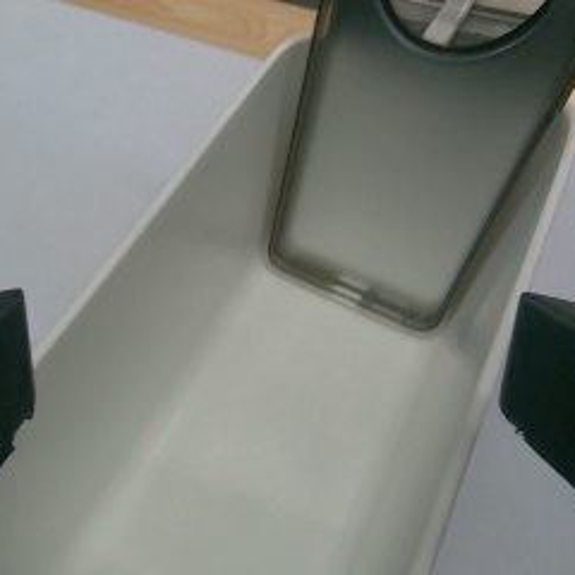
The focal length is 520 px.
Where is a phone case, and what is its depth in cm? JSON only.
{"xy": [418, 180], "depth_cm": 18.9}
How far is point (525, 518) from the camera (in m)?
0.184
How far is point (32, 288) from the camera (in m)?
0.253
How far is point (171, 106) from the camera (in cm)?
32.1
